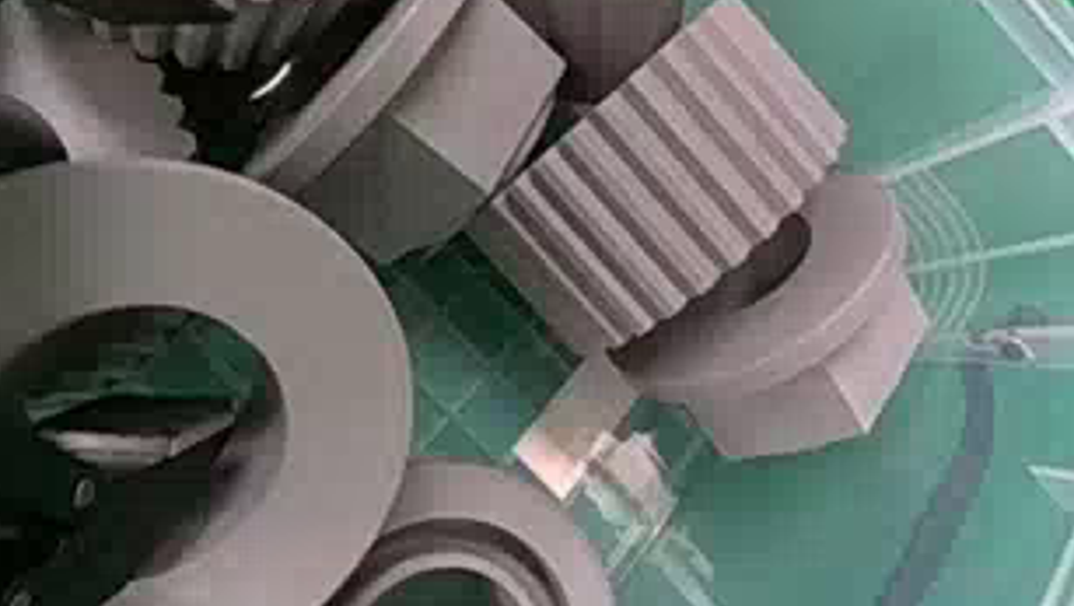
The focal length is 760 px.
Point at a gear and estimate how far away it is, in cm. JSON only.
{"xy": [26, 54], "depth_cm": 17.2}
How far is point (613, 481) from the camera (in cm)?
26.2
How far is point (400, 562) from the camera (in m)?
0.186
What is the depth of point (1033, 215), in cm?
21.7
